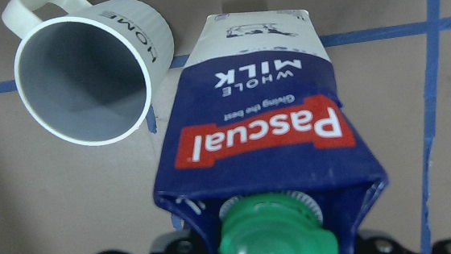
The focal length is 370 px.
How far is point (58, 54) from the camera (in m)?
0.261
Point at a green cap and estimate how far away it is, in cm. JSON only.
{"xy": [273, 231], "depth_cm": 10.7}
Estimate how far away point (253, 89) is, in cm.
15.1
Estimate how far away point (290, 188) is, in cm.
10.9
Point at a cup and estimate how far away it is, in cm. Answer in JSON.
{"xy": [92, 64], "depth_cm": 31.1}
